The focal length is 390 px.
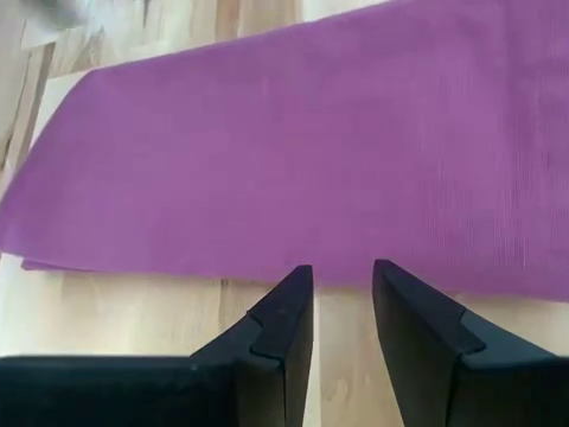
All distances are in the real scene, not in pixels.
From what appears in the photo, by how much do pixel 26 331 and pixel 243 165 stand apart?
13.6cm

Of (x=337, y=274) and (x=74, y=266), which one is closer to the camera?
(x=337, y=274)

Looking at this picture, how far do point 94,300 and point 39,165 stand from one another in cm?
9.2

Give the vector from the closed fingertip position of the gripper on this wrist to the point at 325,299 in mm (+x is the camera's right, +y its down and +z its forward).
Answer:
(0, 14, 45)

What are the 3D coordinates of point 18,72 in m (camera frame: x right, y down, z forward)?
(-0.181, -0.096, 0.271)

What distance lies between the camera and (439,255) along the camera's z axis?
0.142 m

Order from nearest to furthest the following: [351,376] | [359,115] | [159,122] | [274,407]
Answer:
[274,407]
[351,376]
[359,115]
[159,122]

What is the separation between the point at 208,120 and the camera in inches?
7.84

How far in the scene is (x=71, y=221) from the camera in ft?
0.679

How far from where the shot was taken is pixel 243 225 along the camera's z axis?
17.3 cm

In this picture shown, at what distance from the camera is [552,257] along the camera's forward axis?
130 millimetres

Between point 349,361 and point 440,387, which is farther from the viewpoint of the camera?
point 349,361

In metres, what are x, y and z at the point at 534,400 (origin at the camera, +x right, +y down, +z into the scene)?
(0.027, 0.020, 0.039)

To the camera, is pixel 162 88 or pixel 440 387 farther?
pixel 162 88

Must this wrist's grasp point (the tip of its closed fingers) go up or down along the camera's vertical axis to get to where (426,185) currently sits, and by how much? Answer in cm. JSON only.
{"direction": "up", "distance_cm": 3.1}

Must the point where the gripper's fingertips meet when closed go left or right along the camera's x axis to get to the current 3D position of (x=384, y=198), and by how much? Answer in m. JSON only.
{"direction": "right", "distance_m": 0.025}

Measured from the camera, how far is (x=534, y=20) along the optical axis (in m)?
0.160

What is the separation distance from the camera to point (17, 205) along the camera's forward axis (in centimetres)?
22.1

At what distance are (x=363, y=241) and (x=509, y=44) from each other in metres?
0.106

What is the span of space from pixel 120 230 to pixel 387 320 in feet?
0.496

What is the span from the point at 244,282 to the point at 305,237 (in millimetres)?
33

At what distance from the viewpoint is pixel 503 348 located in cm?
5.9

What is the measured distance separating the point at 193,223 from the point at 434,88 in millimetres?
124

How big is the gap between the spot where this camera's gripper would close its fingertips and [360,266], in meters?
0.045

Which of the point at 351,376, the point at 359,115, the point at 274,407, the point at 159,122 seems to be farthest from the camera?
the point at 159,122

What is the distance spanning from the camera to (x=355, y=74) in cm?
17.8

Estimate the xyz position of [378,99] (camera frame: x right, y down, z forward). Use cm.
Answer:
(4.2, -5.1, 17.0)
